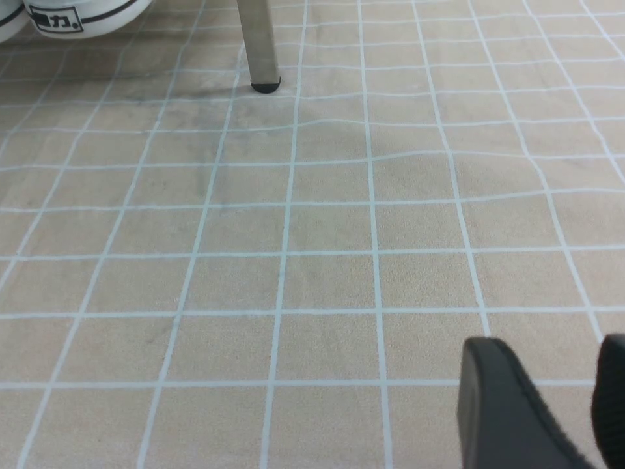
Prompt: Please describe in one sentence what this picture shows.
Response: The picture shows a beige surface marked with a grid of pale lines, with a grey leg and white rounded objects near the top and dark gripper fingers at the lower right.

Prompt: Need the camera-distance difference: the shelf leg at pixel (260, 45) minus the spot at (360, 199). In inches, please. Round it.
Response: 3 inches.

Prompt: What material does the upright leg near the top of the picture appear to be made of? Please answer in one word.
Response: Metal

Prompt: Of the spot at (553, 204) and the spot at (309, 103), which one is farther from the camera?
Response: The spot at (309, 103).

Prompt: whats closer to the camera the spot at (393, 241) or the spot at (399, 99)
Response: The spot at (393, 241).

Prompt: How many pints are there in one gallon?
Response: Eight pints

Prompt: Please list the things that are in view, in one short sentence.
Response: In view are a beige surface with a pale grid, a grey leg with a dark foot, white rounded objects, one bearing a dark label, and dark gripper fingers.

